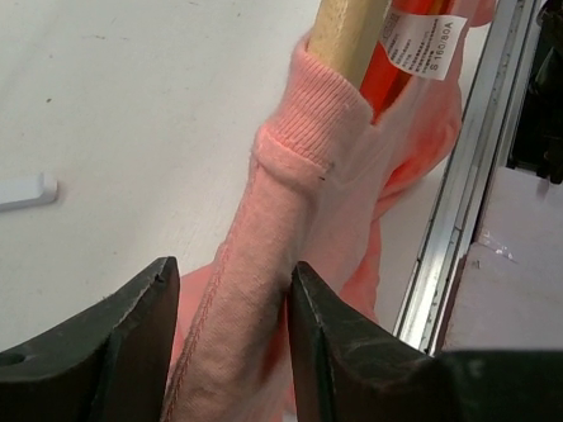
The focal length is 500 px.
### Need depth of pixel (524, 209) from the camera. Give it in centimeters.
50.5

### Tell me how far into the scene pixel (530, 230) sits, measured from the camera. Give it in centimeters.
49.5

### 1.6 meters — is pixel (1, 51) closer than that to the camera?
Yes

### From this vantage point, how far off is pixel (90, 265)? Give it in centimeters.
51.8

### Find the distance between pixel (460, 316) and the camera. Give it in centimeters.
46.6

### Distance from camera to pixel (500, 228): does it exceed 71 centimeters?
No

